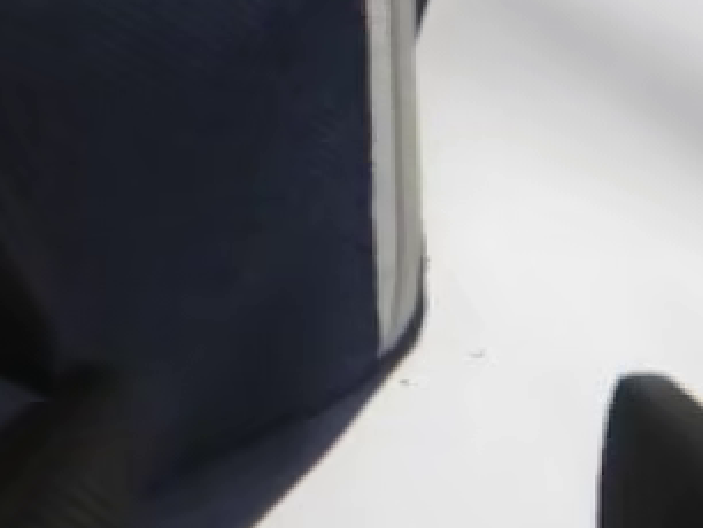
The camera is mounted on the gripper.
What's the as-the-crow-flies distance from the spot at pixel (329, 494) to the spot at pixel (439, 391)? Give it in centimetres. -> 4.5
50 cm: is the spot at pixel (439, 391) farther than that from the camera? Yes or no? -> No
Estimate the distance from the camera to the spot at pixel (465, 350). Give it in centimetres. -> 32.8
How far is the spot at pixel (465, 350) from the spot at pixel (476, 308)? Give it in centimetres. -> 1.4
